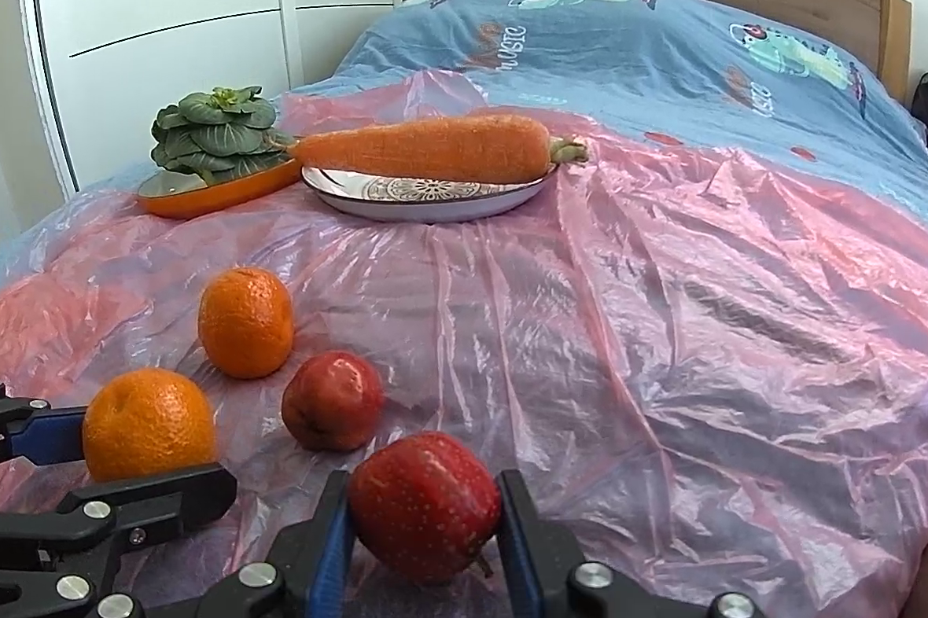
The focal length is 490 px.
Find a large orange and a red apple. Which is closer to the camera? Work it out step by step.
Large orange: pixel (152, 421), depth ≈ 12.2 cm
Red apple: pixel (330, 402), depth ≈ 14.3 cm
Compare the depths: 12.2 < 14.3
Closer to the camera: large orange
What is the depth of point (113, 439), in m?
0.12
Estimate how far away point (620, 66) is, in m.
0.74
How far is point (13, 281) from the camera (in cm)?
28.4
